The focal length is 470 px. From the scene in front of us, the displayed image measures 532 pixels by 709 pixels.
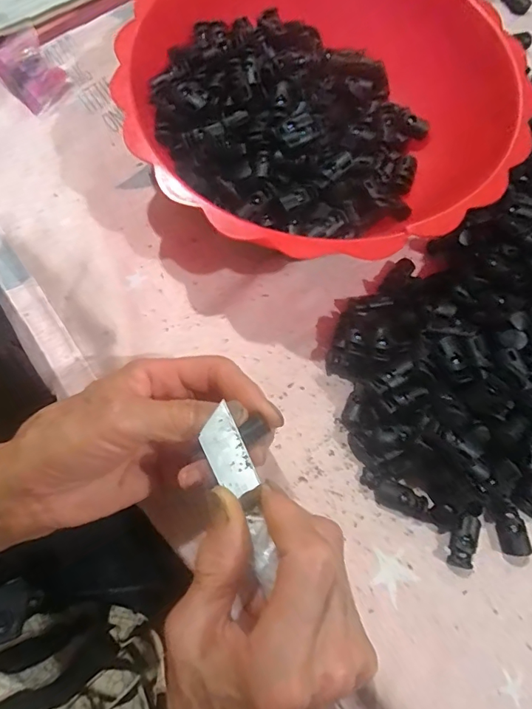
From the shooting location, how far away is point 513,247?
29.6 cm

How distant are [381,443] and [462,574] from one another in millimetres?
82

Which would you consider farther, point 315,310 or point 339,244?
point 315,310

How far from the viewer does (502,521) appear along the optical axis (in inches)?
10.31

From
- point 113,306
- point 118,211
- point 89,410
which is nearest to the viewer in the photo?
point 89,410

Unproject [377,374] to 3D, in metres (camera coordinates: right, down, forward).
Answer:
(0.062, 0.012, 0.267)

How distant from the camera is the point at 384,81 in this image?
354mm

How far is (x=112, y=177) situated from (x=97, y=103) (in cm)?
6.9

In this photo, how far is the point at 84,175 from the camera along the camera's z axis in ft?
1.067

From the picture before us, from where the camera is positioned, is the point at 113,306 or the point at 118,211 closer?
the point at 113,306

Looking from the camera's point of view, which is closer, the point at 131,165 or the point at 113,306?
the point at 113,306

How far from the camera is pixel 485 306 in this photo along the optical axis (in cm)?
27.9

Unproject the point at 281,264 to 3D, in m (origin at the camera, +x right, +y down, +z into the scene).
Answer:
(0.009, -0.060, 0.314)

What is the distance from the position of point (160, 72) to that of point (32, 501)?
0.274 metres

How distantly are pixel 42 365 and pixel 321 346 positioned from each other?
0.591 ft

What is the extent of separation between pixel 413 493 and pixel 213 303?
0.165 metres

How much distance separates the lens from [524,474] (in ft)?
0.820

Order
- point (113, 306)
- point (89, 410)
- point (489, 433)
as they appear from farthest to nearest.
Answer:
point (113, 306) > point (489, 433) > point (89, 410)

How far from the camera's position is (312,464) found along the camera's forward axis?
26.9cm

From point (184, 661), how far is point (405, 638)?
12.1 centimetres

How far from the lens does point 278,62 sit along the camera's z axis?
31.8 centimetres

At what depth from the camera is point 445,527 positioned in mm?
260

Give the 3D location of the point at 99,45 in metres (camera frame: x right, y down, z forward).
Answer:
(-0.132, -0.243, 0.363)
